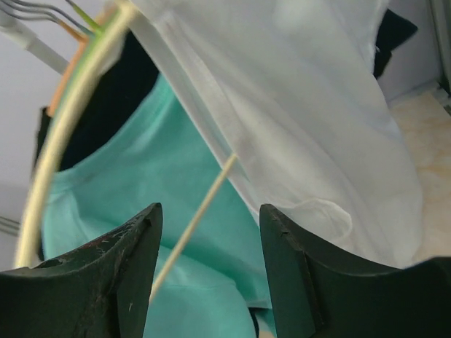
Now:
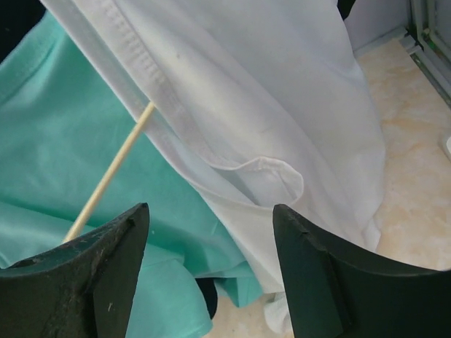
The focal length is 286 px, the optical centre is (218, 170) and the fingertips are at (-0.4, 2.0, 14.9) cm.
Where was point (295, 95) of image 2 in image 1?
[340, 147]
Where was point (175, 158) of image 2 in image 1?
[247, 197]
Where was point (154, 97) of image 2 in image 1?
[237, 150]
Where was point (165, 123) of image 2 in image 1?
[241, 169]
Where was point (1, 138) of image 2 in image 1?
[117, 177]
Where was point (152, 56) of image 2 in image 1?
[240, 122]
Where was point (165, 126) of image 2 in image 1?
[240, 172]
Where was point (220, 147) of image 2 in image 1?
[279, 189]
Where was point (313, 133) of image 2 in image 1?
[355, 178]
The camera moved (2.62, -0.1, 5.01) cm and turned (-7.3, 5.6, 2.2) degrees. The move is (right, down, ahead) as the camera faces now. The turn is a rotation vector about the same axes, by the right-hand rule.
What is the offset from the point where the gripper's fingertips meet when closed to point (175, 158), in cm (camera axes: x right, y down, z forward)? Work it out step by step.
In image 1: (247, 197)
Lens distortion: small
Without the rotation = (247, 197) rotated by (7.3, -5.6, -2.2) degrees = (219, 160)
Shift in x = 219 - 175 = 44 px
Pixels from centre = 219 - 218 = 1 px
Depth = (focal length * move right - pixels from centre * move ahead) / shift = (286 * 2.62 - 1 * 5.01) / 44 = (749.32 - 5.01) / 44 = 744.31 / 44 = 16.9 cm
Right of the camera = (x - centre x) * depth / focal length = (175 - 218) * 16.9 / 286 = -2.5 cm
Down from the camera = (y - centre y) * depth / focal length = (158 - 170) * 16.9 / 286 = -0.7 cm
Offset = (right, down, depth) - fingertips = (-2.5, -0.7, 16.9) - (-0.4, 2.0, 14.9) = (-2.1, -2.7, 2.0) cm
If I closed now, would that point be between the fingertips? no
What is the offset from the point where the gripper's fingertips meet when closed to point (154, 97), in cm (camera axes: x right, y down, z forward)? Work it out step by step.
In image 1: (237, 150)
Lens distortion: small
Without the rotation = (237, 150) rotated by (7.3, -5.6, -2.2) degrees = (208, 113)
Shift in x = 208 - 154 = 54 px
Pixels from centre = 208 - 218 = -10 px
Depth = (focal length * move right - pixels from centre * move ahead) / shift = (286 * 2.62 - (-10) * 5.01) / 54 = (749.32 - (-50.1)) / 54 = 799.42 / 54 = 14.8 cm
Right of the camera = (x - centre x) * depth / focal length = (154 - 218) * 14.8 / 286 = -3.3 cm
Down from the camera = (y - centre y) * depth / focal length = (97 - 170) * 14.8 / 286 = -3.8 cm
Offset = (right, down, depth) - fingertips = (-3.3, -3.8, 14.8) - (-0.4, 2.0, 14.9) = (-2.9, -5.8, -0.1) cm
If I closed now, would that point be between the fingertips? no
